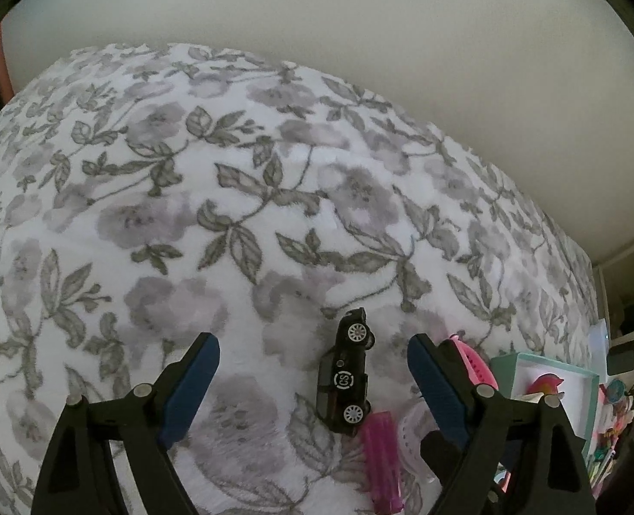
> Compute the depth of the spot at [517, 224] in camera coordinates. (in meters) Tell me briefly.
The estimated depth of the spot at [517, 224] from the camera is 0.27 m.
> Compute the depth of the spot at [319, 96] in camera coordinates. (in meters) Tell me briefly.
The estimated depth of the spot at [319, 96] from the camera is 0.27 m.
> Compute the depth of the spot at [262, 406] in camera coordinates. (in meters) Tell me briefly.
The estimated depth of the spot at [262, 406] from the camera is 0.13 m.
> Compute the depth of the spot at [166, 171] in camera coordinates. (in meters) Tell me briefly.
The estimated depth of the spot at [166, 171] from the camera is 0.18 m.
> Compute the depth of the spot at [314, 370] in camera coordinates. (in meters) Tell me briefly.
The estimated depth of the spot at [314, 370] from the camera is 0.15 m.
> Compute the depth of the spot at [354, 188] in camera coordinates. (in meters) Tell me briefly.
The estimated depth of the spot at [354, 188] from the camera is 0.21 m.
